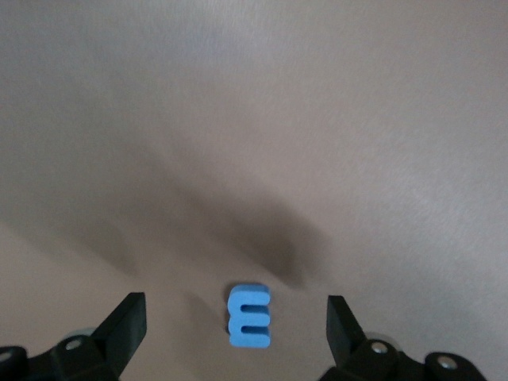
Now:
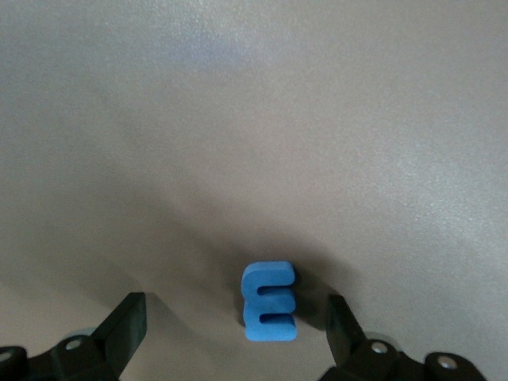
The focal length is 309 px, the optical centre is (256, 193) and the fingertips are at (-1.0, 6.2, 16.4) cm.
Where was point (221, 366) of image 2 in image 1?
[209, 364]
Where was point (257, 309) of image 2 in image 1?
[239, 322]
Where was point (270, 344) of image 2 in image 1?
[248, 350]
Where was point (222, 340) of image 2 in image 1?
[211, 344]
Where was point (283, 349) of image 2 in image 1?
[259, 354]
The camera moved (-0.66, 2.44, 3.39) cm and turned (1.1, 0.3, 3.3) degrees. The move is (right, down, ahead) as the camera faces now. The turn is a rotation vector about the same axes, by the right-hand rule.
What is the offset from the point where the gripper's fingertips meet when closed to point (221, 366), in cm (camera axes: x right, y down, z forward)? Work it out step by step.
Same point in image 1: (209, 364)
Lens distortion: small
Without the rotation = (209, 364) rotated by (-1.1, -0.3, -3.3) degrees = (217, 374)
Disparity in y = 374 - 366 = 8 px, too small to triangulate
Depth by eye ~ 15.3 cm
Right of the camera = (x - centre x) * depth / focal length = (221 - 256) * 15.3 / 309 = -1.7 cm
Down from the camera = (y - centre y) * depth / focal length = (366 - 193) * 15.3 / 309 = 8.6 cm
From the fingertips = (right, down, depth) - fingertips = (-1.7, 8.6, 15.3) - (-1.0, 6.2, 16.4) = (-0.7, 2.4, -1.1) cm
If I closed now, would that point be between the fingertips? no
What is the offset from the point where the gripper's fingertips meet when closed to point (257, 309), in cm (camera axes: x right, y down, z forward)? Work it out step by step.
Same point in image 1: (239, 322)
Lens distortion: small
Without the rotation = (239, 322) rotated by (-1.1, -0.3, -3.3) degrees = (245, 330)
Disparity in y = 330 - 309 = 21 px
Pixels from centre = 330 - 193 = 137 px
Depth = (focal length * move down - pixels from centre * move ahead) / disparity = (309 * 2.44 - 137 * 3.39) / 21 = (753.96 - 464.43) / 21 = 289.53 / 21 = 13.8 cm
Right of the camera = (x - centre x) * depth / focal length = (257 - 256) * 13.8 / 309 = 0.0 cm
Down from the camera = (y - centre y) * depth / focal length = (309 - 193) * 13.8 / 309 = 5.2 cm
From the fingertips = (right, down, depth) - fingertips = (0.0, 5.2, 13.8) - (-1.0, 6.2, 16.4) = (1.0, -1.0, -2.6) cm
If I closed now, would that point be between the fingertips? maybe
